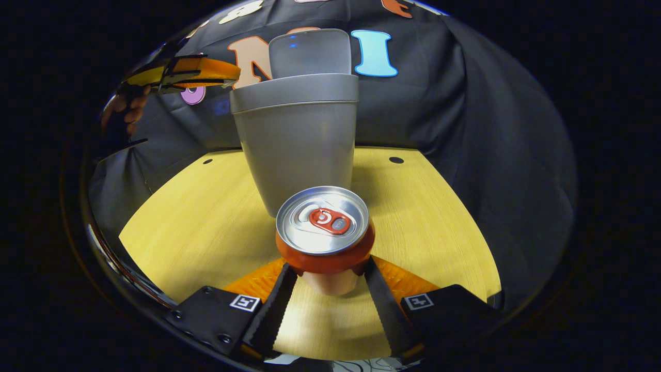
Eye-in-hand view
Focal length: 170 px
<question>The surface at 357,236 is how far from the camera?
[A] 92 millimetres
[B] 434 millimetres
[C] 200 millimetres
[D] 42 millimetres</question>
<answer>[A] 92 millimetres</answer>
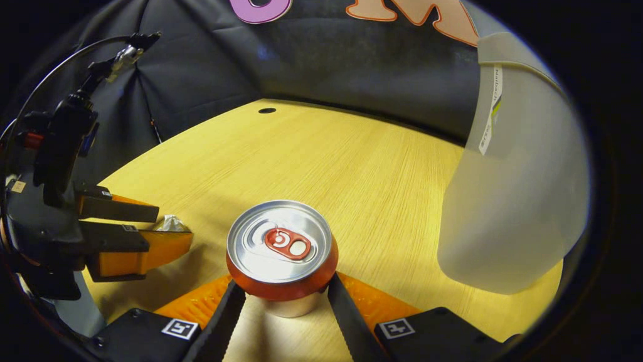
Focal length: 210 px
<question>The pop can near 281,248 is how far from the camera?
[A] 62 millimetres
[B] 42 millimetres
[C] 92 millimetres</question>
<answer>[C] 92 millimetres</answer>
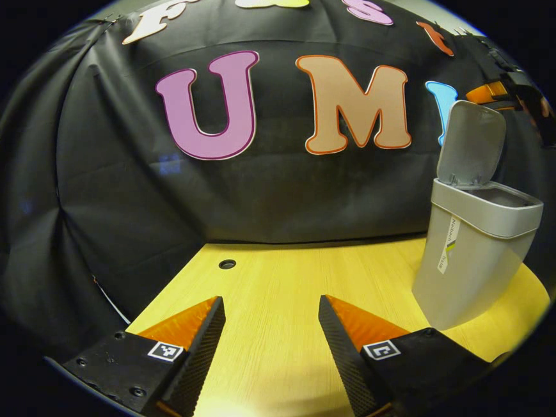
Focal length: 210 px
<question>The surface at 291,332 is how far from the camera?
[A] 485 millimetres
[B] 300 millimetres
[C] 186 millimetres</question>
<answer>[B] 300 millimetres</answer>
